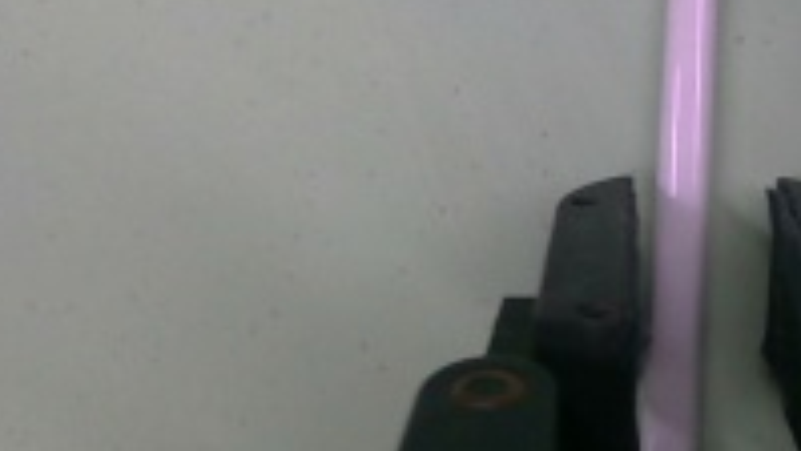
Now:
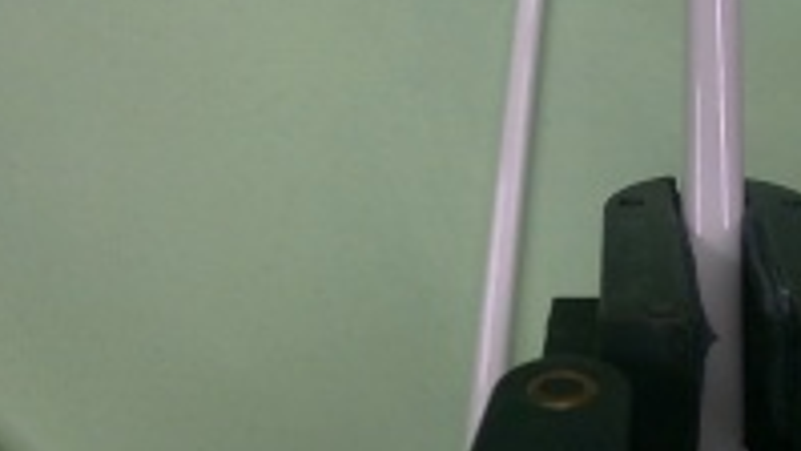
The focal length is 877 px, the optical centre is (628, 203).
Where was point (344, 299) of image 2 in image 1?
[399, 339]
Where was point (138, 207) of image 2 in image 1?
[37, 194]
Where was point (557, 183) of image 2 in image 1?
[760, 118]
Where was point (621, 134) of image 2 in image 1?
out of view
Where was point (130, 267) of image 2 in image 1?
[37, 297]
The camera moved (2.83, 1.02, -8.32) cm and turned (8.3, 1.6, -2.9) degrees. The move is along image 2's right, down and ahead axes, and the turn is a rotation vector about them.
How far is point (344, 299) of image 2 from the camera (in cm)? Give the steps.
Same point in image 1: (399, 339)
Lens distortion: small
With the camera's turn undone = (399, 339) rotated by (-8.3, -1.6, 2.9) degrees = (354, 462)
Parallax in y = 462 - 299 = 163 px
Pixels from centre = 462 - 203 = 259 px
Depth = (focal length * move down - pixels from centre * move ahead) / parallax = (877 * 1.02 - 259 * (-8.32)) / 163 = (894.54 - (-2154.88)) / 163 = 3049.42 / 163 = 18.7 cm
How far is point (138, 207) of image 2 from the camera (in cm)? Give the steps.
Same point in image 1: (37, 194)
Lens distortion: small
With the camera's turn undone = (37, 194) rotated by (-8.3, -1.6, 2.9) degrees = (-5, 291)
Parallax in x = -5 - 138 = -143 px
Pixels from centre = -5 - 628 = -633 px
Depth = (focal length * move right - pixels from centre * move ahead) / parallax = (877 * 2.83 - (-633) * (-8.32)) / (-143) = (2481.91 - 5266.56) / (-143) = -2784.65 / (-143) = 19.5 cm
